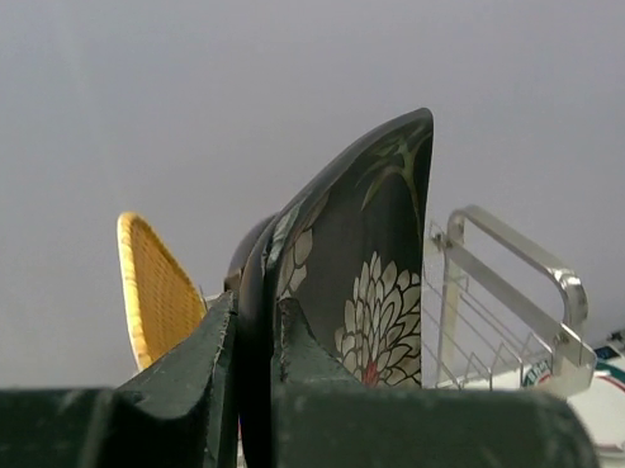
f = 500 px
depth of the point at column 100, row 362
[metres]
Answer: 0.68
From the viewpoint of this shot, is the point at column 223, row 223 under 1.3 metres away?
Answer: yes
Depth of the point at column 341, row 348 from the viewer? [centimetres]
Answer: 22
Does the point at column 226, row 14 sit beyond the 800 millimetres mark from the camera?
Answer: no
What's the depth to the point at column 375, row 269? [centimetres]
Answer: 25
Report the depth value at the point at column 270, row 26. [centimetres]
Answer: 54
